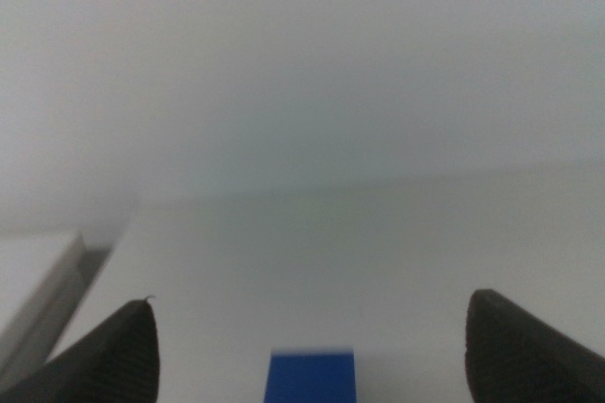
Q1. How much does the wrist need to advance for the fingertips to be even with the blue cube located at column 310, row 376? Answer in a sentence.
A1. Depth-wise, along the approach, the blue cube located at column 310, row 376 lies in front of the fingers by 0.138 meters.

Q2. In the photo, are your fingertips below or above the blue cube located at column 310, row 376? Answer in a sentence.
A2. The fingertips appear above the blue cube located at column 310, row 376 in the photo.

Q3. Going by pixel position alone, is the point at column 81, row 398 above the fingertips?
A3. No.

